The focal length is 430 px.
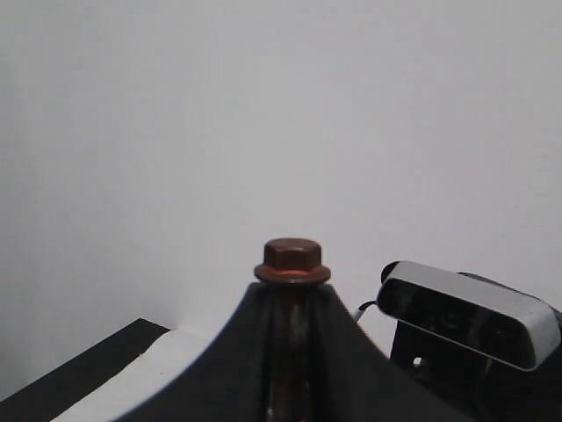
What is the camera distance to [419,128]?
1.742 feet

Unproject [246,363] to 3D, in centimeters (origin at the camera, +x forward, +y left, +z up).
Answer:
(7.7, 0.6, -3.0)

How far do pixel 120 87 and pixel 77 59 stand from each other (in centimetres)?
8.6

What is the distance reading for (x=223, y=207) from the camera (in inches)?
25.92

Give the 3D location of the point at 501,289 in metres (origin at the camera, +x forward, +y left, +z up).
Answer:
(0.201, -0.101, -0.045)

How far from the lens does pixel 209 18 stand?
597 mm

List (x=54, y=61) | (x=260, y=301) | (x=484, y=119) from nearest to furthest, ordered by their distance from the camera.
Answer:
(x=260, y=301) < (x=484, y=119) < (x=54, y=61)

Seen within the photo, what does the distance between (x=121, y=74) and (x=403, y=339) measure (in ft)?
1.94

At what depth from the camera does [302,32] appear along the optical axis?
1.825 ft

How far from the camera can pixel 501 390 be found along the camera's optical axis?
211 millimetres

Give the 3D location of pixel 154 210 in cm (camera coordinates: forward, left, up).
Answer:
(70.4, 20.5, -3.0)

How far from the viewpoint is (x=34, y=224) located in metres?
0.79

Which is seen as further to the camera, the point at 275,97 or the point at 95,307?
the point at 95,307

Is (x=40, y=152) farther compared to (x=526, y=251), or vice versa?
(x=40, y=152)

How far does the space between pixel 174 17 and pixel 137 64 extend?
0.306ft

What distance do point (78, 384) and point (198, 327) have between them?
194mm

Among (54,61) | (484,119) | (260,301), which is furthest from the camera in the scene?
(54,61)

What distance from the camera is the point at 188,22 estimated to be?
1.999 ft

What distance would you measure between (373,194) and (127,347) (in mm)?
454

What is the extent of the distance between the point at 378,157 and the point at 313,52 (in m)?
0.16

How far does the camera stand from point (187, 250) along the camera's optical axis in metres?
0.70

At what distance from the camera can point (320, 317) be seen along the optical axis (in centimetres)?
9.5
